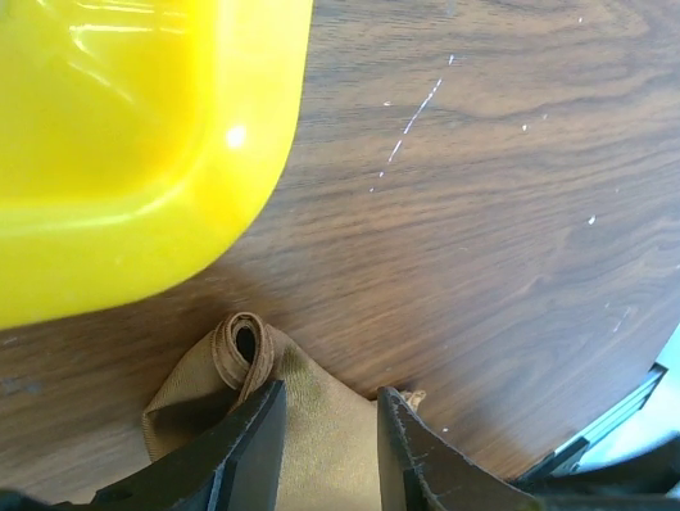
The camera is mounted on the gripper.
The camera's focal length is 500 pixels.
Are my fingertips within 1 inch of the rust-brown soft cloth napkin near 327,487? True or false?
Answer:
False.
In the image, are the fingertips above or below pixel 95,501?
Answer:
Above.
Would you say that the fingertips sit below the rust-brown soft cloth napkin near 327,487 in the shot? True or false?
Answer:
False.
